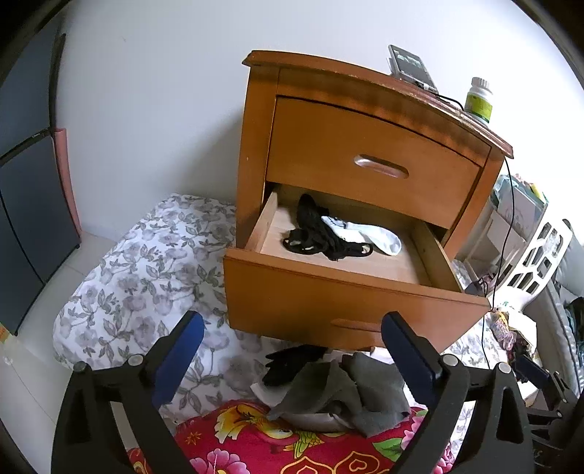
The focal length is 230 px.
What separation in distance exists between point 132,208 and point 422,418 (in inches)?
51.63

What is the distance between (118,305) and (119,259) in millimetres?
166

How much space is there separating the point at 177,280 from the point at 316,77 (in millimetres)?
519

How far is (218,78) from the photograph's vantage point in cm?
54.3

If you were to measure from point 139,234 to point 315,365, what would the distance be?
0.642 meters

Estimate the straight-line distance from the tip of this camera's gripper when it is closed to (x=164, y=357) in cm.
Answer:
7.9

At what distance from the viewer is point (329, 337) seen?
29.6 cm

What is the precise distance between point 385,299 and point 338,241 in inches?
7.34

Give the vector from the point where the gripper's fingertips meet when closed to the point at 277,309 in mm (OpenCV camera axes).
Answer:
(-17, 36, 136)

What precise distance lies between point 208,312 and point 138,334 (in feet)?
0.563

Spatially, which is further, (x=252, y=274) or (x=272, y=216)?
(x=272, y=216)

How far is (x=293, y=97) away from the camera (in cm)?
27.8

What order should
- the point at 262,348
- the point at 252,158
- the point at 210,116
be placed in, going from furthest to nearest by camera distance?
1. the point at 210,116
2. the point at 262,348
3. the point at 252,158

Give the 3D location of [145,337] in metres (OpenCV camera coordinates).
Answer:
(-0.305, 0.182, 0.370)

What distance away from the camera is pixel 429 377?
0.061m

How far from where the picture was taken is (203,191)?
0.818 m

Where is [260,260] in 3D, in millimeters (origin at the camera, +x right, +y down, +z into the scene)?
(-31, 10, 226)

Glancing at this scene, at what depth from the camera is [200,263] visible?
1.831 feet

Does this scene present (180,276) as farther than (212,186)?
No

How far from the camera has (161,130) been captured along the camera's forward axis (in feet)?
2.200

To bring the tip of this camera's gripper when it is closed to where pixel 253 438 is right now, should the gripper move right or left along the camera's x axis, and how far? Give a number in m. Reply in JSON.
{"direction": "left", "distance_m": 0.039}

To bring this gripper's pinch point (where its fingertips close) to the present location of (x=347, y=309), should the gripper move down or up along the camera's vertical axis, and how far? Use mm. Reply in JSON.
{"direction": "down", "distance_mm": 34}

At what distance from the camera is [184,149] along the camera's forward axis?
2.351ft

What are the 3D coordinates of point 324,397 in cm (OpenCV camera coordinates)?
(3.5, 15.4, 19.7)

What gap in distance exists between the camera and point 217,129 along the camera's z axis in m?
0.660

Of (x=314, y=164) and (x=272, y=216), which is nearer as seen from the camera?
(x=314, y=164)

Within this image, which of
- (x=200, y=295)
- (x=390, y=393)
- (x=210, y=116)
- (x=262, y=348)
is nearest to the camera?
(x=390, y=393)
